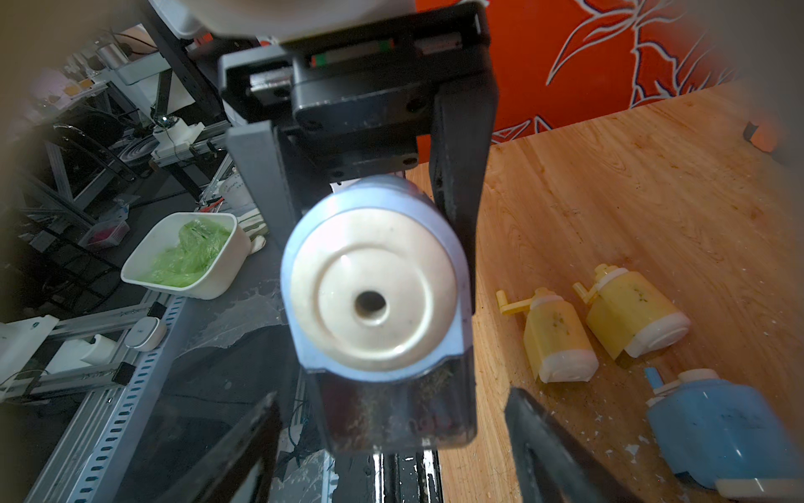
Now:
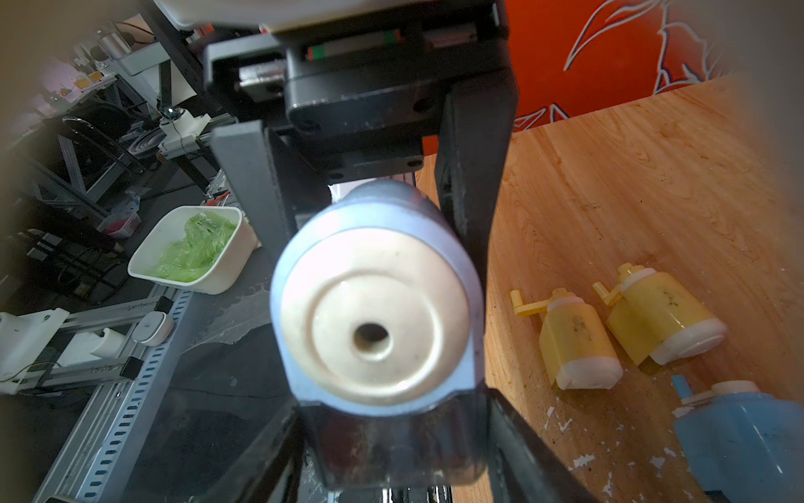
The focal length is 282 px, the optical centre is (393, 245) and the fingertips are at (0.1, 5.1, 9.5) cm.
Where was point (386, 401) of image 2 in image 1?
[384, 367]
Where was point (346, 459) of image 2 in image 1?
[349, 429]
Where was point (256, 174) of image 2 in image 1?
[266, 169]
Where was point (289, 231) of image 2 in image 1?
[295, 219]
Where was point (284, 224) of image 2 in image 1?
[291, 213]
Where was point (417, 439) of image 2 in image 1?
[413, 405]
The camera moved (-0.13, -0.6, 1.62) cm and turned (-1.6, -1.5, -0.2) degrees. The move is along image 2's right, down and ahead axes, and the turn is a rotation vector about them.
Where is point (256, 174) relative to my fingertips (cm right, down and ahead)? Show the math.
In image 1: (266, 169)
Lens distortion: small
With the camera's turn undone = (266, 169) rotated by (1.6, 1.5, 0.2) degrees = (274, 161)
Parallax in x = 274 - 256 = 18 px
Pixels from centre = 274 - 393 = -119 px
Depth = (focal length × move right - pixels from centre × move ahead) / parallax = (282 × (-0.13) - (-119) × 1.62) / 18 = (-36.66 - (-192.78)) / 18 = 156.12 / 18 = 8.7 cm
Right of the camera ≈ -4.2 cm
Down from the camera ≈ -2.0 cm
Offset = (right, down, depth) - fingertips = (-4.2, -2.0, 8.7) - (0.1, 5.1, 9.5) = (-4.3, -7.1, -0.8) cm
If I closed now, would that point be between the fingertips? no
